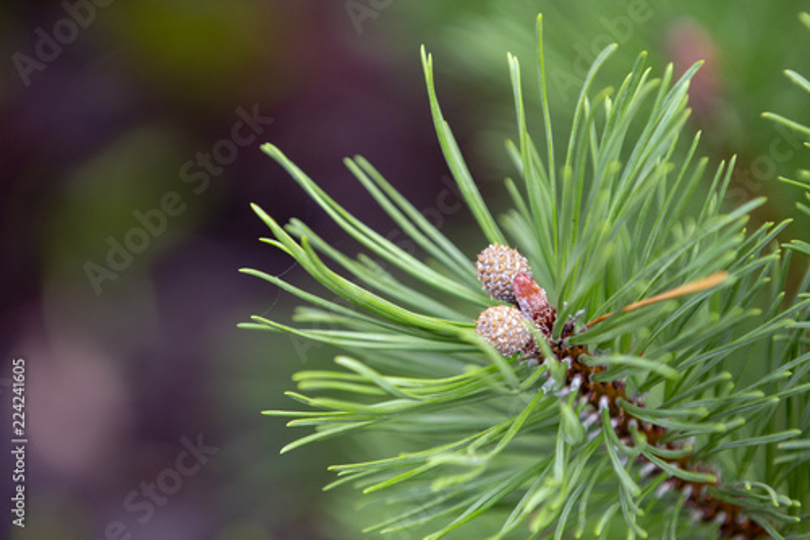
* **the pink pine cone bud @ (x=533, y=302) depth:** 178 millimeters
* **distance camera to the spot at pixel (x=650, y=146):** 161 millimeters
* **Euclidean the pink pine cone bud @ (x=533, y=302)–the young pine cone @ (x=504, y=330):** 10 millimeters
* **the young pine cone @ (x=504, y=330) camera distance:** 170 millimeters
